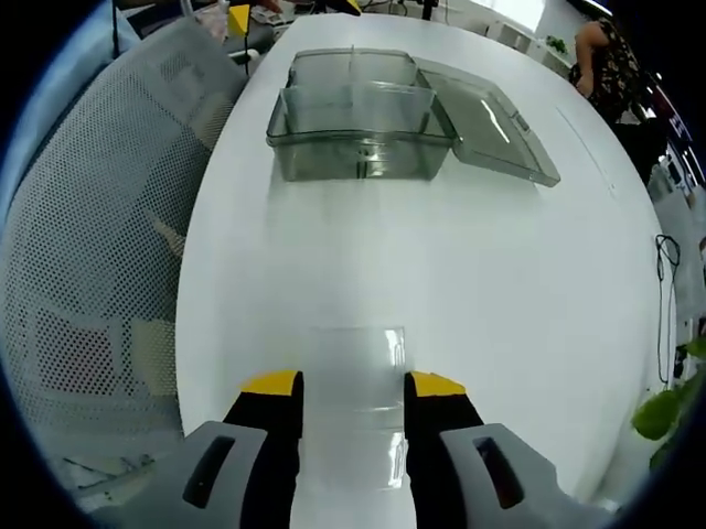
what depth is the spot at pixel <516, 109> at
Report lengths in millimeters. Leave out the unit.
161

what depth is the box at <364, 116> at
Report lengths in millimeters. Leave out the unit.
181

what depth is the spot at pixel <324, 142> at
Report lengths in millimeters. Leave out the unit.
117

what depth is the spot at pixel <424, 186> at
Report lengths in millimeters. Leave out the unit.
158

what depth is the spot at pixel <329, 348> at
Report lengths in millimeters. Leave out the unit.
125

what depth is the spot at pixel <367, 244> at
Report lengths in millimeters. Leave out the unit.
144

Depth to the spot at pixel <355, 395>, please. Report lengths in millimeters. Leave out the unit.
118

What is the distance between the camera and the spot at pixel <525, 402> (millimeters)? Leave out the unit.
112

